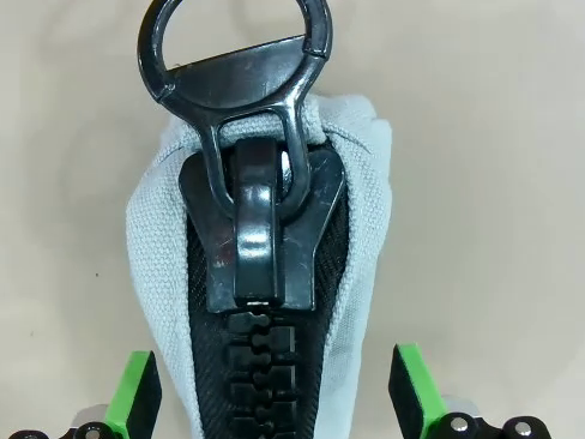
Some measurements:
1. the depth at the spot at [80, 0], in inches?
About 5.1 inches.
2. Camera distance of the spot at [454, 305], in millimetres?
It's roughly 188 millimetres from the lens.
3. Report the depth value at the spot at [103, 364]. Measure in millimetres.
Roughly 198 millimetres from the viewpoint.
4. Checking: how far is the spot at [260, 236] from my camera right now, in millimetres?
It's roughly 78 millimetres from the lens.
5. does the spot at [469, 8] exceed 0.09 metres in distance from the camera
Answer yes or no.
yes
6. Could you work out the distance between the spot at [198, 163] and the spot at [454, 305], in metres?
Looks like 0.146 metres.
